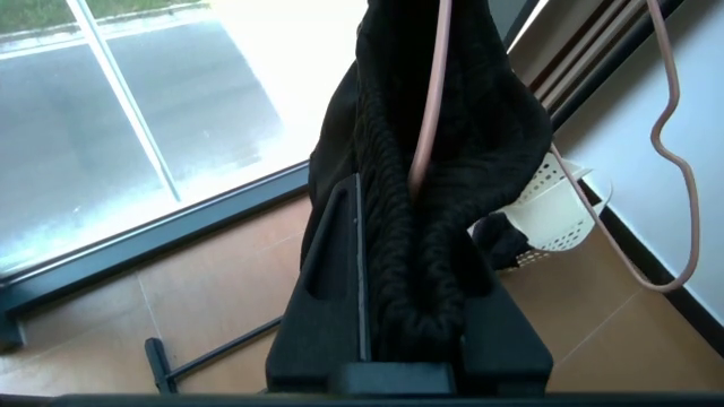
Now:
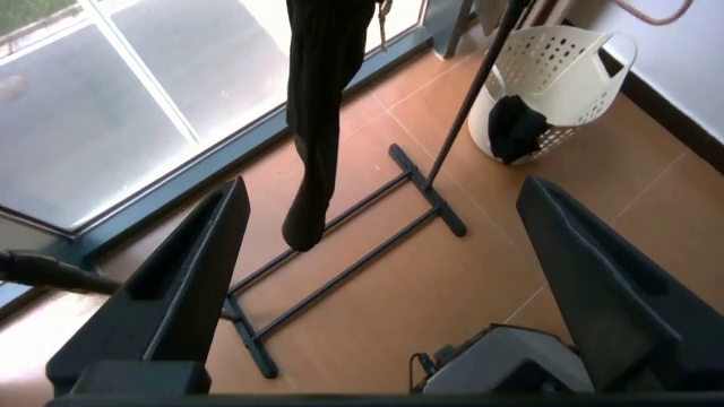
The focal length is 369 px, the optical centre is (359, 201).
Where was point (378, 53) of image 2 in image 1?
hidden
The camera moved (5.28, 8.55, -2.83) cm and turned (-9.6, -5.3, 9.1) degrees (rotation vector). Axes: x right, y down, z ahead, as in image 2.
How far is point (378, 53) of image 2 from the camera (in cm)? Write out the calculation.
Same point in image 1: hidden, so can't triangulate
Estimated depth ≈ 147.1 cm
